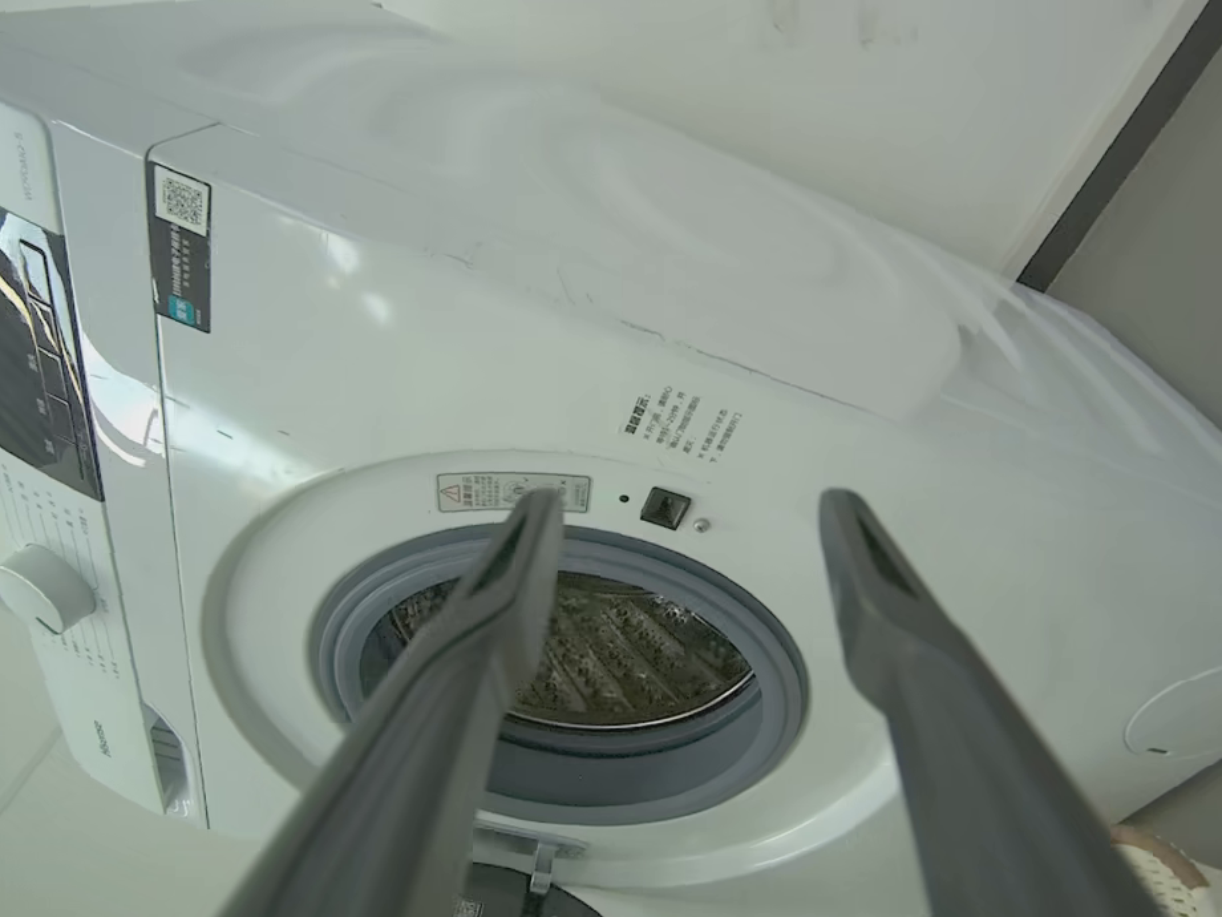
the control knob depth from viewpoint: 377 mm.
the control knob real width: 55 mm.
